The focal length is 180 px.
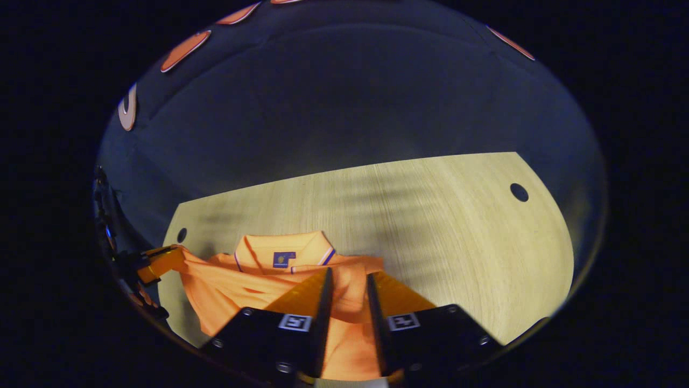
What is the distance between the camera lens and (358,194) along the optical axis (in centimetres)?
29.4

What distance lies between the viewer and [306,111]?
0.217m

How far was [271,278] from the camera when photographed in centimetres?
19.6

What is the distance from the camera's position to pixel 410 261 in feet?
0.655

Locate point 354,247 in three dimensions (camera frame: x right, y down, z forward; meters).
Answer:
(0.012, 0.076, 0.231)

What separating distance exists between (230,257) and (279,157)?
0.750ft

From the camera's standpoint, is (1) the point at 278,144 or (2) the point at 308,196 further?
(2) the point at 308,196

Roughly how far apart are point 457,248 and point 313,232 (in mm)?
211

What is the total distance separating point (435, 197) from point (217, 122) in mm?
395

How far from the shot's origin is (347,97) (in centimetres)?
20.0

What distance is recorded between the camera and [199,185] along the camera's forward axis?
13.19 inches

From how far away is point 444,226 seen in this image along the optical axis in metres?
0.222

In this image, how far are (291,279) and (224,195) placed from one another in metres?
0.319

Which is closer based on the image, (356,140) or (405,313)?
(405,313)

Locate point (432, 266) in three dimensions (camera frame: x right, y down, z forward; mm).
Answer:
(112, 99, 187)

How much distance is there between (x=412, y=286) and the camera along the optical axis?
175 millimetres

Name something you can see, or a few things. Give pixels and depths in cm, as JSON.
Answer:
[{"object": "shirt", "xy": [242, 286], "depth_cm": 19.6}, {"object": "table", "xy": [457, 226], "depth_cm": 21.6}]

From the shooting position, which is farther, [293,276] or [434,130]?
[434,130]
